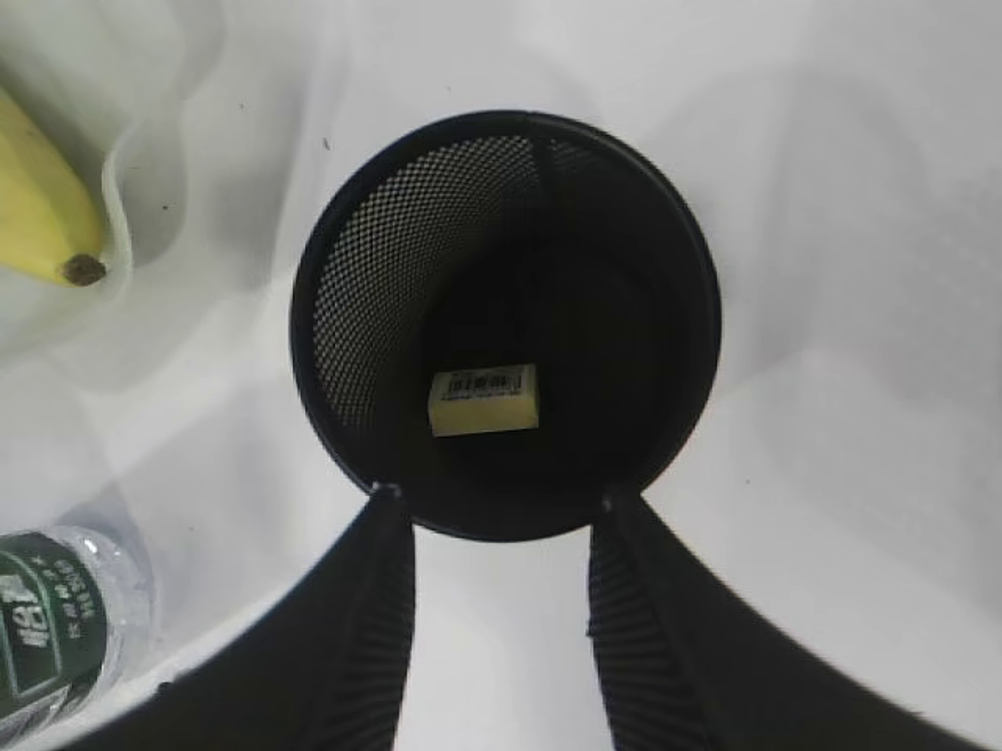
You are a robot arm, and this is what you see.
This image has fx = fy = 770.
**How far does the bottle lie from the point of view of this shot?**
21.1 cm

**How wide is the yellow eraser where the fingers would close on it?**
3.2 cm

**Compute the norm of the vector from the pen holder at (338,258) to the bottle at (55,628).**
14.0 cm

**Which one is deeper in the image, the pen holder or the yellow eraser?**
the yellow eraser

